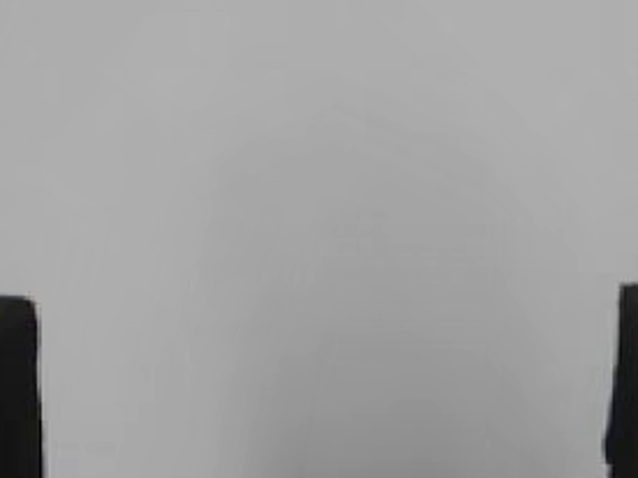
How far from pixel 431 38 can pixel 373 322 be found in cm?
13.5

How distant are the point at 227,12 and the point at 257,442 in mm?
189

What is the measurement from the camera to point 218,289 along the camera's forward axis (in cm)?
40.9

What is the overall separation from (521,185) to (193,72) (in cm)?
14.0

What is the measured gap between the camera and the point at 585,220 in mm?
425

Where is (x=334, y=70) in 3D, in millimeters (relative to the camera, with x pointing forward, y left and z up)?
(460, -6, 69)

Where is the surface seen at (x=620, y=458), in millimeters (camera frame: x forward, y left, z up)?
(119, -31, -23)

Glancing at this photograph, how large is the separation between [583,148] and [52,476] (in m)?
0.229

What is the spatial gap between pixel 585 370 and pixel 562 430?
24 mm

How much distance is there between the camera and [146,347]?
0.398 meters

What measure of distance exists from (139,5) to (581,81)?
18.8 centimetres

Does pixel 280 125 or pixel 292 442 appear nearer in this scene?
pixel 292 442

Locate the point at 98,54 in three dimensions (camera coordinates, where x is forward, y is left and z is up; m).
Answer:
(0.462, 0.091, 0.076)

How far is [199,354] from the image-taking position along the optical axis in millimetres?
396

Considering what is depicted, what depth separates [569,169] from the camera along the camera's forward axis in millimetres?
437

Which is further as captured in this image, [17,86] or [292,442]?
[17,86]

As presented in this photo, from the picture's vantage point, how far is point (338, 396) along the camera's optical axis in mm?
390

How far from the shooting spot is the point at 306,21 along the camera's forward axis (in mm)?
474

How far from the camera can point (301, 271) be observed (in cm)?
41.3

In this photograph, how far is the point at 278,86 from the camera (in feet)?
1.494

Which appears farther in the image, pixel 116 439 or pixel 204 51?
pixel 204 51
